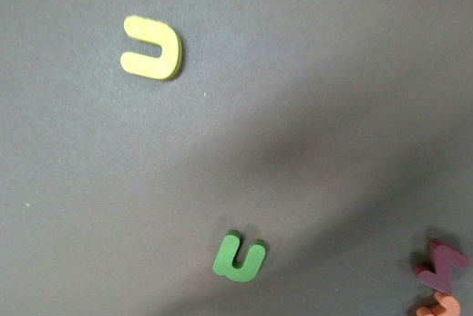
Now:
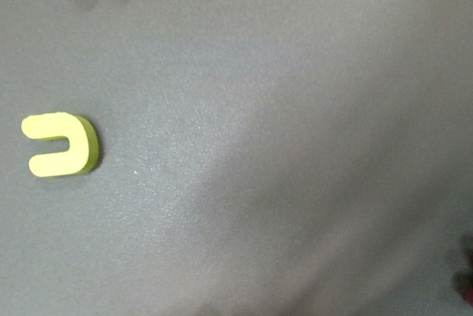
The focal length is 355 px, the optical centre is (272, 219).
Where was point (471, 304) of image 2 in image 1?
[416, 275]
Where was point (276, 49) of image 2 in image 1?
[351, 36]
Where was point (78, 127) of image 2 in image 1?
[173, 41]
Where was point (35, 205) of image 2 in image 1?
[110, 93]
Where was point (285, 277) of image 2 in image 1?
[294, 215]
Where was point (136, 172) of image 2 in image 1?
[205, 94]
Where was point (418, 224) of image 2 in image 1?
[403, 207]
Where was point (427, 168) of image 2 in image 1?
[425, 169]
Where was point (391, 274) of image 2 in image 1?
[370, 237]
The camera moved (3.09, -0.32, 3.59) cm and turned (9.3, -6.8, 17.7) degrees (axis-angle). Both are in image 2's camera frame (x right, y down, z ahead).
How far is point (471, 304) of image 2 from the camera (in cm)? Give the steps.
In image 1: (416, 275)
Lens distortion: small
Without the rotation = (416, 275) rotated by (-9.3, 6.8, -17.7) degrees = (493, 282)
Shift in x = 493 - 471 = 22 px
Pixels from centre = 493 - 272 = 221 px
Depth = (focal length * move right - pixels from centre * move ahead) / shift = (355 * 3.09 - 221 * 3.59) / 22 = (1096.95 - 793.39) / 22 = 303.56 / 22 = 13.8 cm
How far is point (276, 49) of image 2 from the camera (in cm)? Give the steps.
In image 1: (351, 36)
Lens distortion: small
Without the rotation = (351, 36) rotated by (-9.3, 6.8, -17.7) degrees = (340, 79)
Shift in x = 340 - 276 = 64 px
Pixels from centre = 340 - 272 = 68 px
Depth = (focal length * move right - pixels from centre * move ahead) / shift = (355 * 3.09 - 68 * 3.59) / 64 = (1096.95 - 244.12) / 64 = 852.83 / 64 = 13.3 cm
